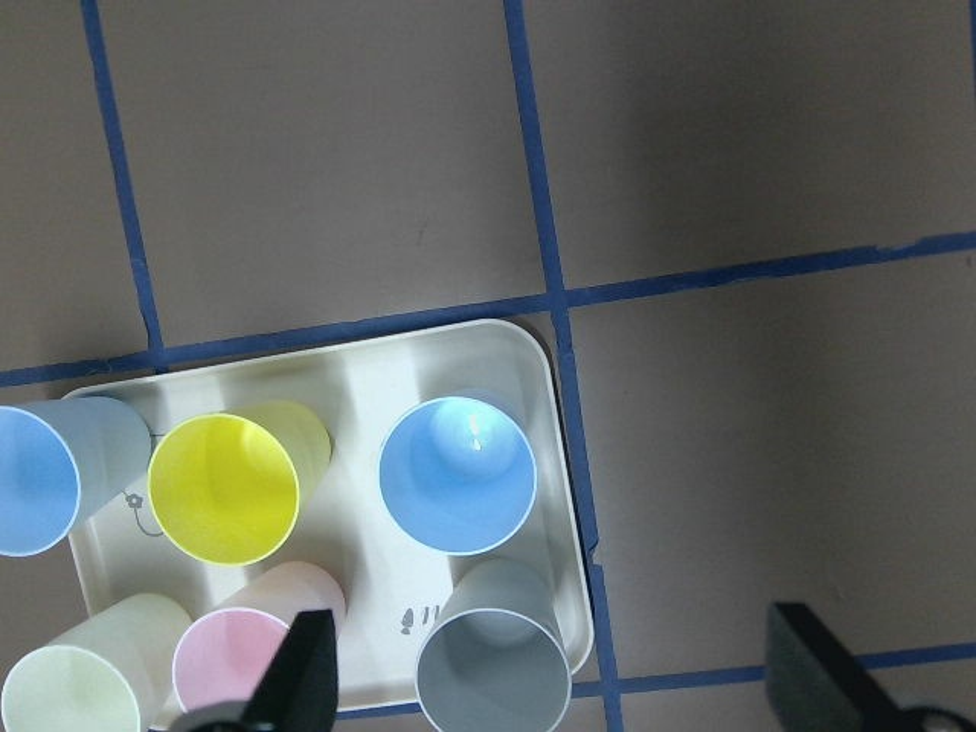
[request] What distance is the IKEA cup seen at (232, 473) from the camera at, in centimeters? Leave out the unit.
[reply] 40
[request] Compute the lateral displacement of the tray seen at (360, 385) from the center of the fingertips. Give it in centimeters.
[reply] left: 9
[request] Using the camera on my hand, how far up or down is the tray seen at (360, 385) from where I point, in centimeters?
[reply] up: 2
